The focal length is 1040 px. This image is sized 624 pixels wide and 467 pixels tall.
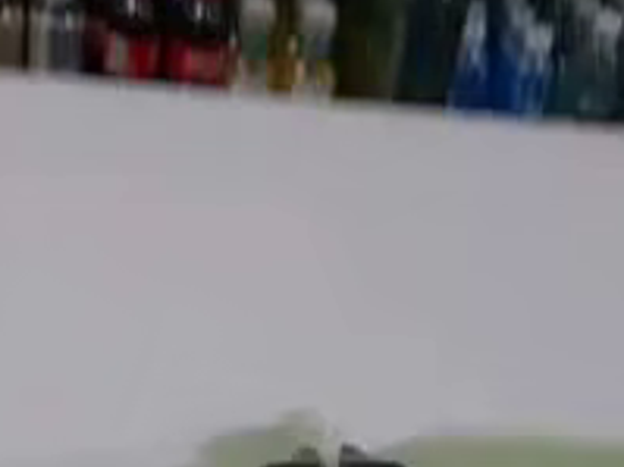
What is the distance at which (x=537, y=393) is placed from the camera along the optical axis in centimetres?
30.7

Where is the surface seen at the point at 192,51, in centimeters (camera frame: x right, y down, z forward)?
(-13.5, -20.3, 115.4)

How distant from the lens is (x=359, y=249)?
0.350 metres

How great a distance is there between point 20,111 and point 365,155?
0.132 meters

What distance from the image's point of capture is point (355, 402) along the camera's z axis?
290 millimetres

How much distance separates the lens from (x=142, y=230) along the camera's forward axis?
0.336 metres

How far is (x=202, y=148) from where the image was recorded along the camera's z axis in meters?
0.383

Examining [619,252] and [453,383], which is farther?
[619,252]

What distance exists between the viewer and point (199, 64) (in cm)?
116.3

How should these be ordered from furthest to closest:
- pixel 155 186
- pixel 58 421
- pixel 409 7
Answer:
pixel 409 7, pixel 155 186, pixel 58 421

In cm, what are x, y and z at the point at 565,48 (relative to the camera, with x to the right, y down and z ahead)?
(30.6, -22.4, 126.4)

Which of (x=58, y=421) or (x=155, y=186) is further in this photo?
(x=155, y=186)

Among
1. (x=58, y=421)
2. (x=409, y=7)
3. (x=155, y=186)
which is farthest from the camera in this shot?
(x=409, y=7)

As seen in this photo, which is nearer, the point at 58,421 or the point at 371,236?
the point at 58,421

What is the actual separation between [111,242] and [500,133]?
185mm

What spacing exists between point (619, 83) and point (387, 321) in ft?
3.383

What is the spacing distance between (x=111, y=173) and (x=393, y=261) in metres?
0.102

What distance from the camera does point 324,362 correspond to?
0.985ft

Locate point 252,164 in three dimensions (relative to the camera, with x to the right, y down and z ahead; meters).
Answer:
(-0.022, -0.025, 0.381)

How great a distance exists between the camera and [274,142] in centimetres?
39.7

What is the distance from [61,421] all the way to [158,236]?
0.088m

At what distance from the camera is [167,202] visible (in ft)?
1.150

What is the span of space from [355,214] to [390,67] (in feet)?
2.525
